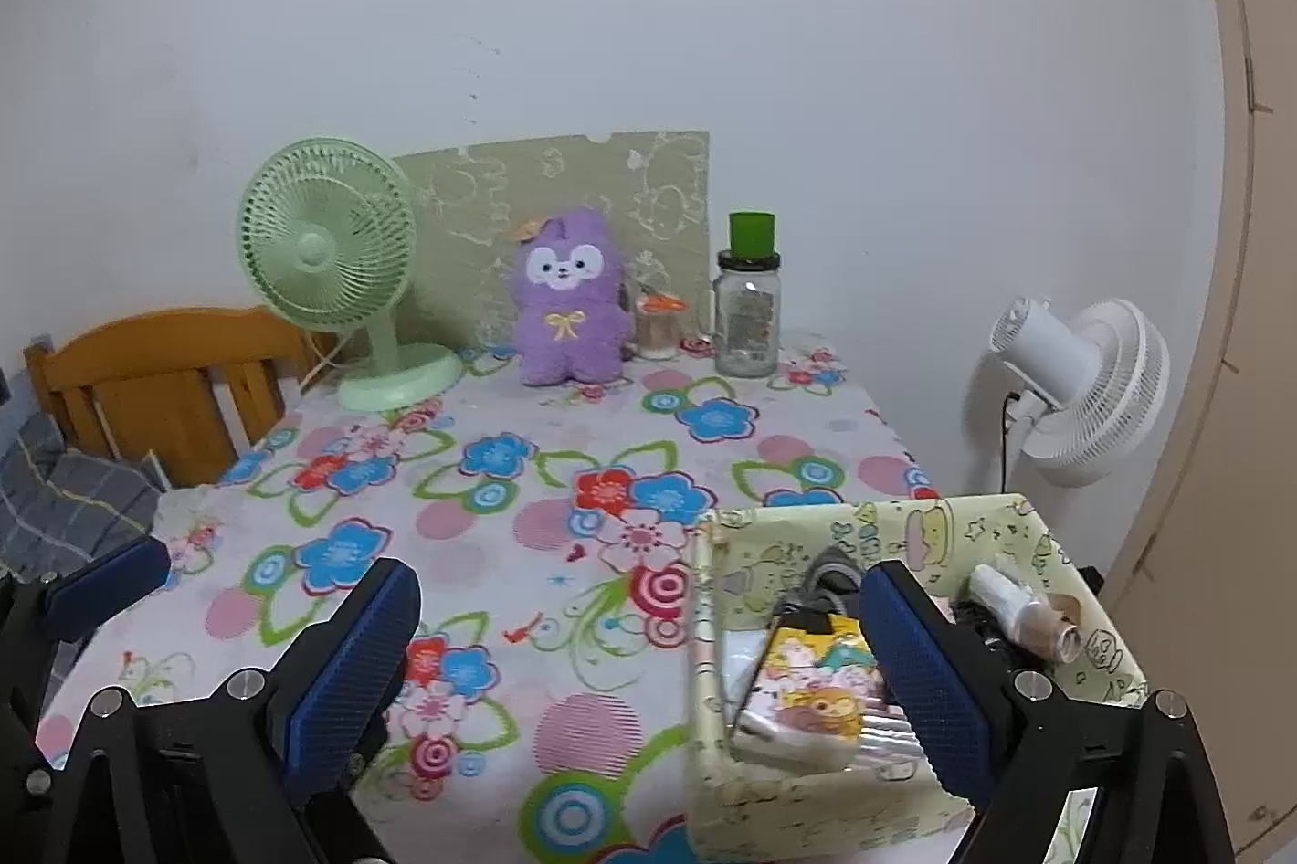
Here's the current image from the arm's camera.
Operator: If the purple plush toy near (x=574, y=324) were packed so it is in the same image column as the white fan near (x=1096, y=374), would that mean pushing it right?
Robot: yes
Operator: A robot computes the horizontal offset from the green lid near (x=751, y=229) to the green desk fan near (x=324, y=226) in image pixels, with x increasing rightward. Is that offset positive or negative?
Robot: negative
Operator: Asked which side of the green desk fan near (x=324, y=226) the white fan near (x=1096, y=374) is on, which answer would be the truth, left or right?
Robot: right
